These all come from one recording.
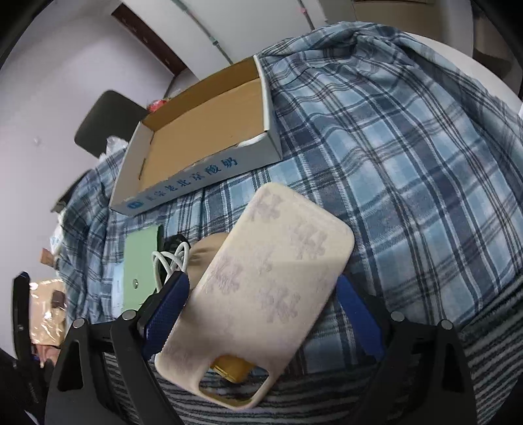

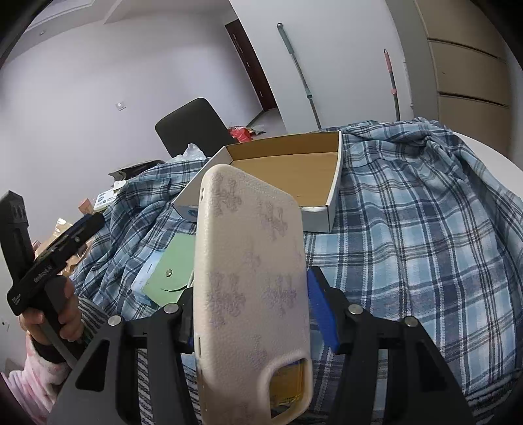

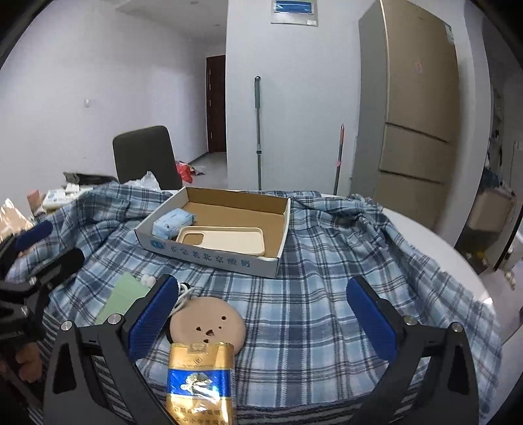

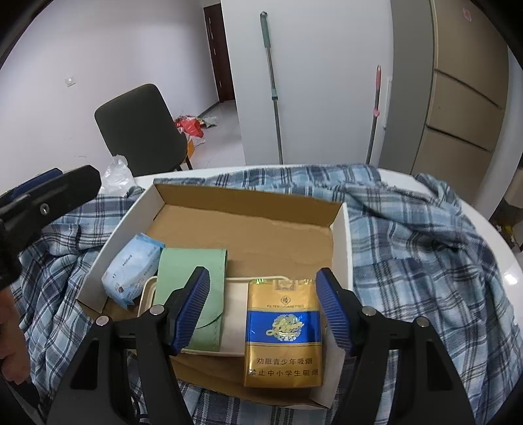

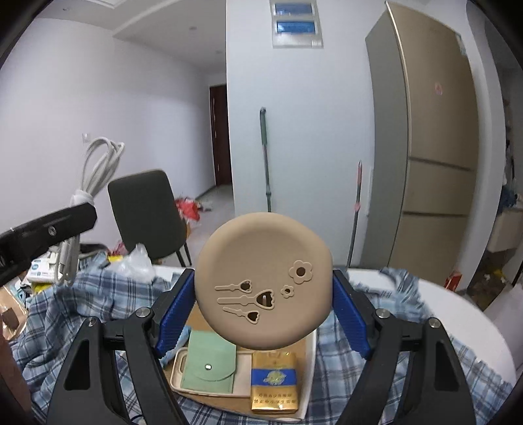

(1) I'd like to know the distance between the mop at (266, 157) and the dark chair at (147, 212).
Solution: About 78.6 cm.
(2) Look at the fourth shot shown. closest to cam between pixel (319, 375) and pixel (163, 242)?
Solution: Pixel (319, 375).
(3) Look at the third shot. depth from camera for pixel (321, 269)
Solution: About 28.9 cm.
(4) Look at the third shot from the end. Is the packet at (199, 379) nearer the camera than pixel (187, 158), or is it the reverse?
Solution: The packet at (199, 379).
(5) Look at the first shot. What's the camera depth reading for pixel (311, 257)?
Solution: About 10.9 cm.
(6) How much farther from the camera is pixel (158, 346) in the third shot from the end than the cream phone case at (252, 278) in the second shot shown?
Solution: 8.1 cm.
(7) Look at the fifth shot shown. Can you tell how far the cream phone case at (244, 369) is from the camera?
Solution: About 21.4 cm.
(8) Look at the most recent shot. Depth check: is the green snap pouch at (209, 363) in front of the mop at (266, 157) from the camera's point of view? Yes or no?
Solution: Yes.
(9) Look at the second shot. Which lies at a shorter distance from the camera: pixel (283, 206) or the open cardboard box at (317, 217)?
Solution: Pixel (283, 206).
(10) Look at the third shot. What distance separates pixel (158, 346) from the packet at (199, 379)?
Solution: About 8.0 cm.
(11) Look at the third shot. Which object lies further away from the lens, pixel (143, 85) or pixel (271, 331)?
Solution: Pixel (143, 85).
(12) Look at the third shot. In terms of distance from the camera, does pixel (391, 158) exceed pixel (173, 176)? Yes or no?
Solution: No.
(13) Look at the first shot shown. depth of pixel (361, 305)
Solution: About 7.6 cm.
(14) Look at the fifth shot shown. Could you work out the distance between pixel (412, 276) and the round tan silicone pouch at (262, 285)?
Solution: About 41.8 cm.
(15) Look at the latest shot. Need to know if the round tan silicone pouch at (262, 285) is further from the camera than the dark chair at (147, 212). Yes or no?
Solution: No.
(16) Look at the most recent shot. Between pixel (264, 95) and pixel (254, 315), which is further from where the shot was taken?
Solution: Pixel (264, 95).
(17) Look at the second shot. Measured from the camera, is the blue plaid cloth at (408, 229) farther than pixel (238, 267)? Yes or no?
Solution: Yes.
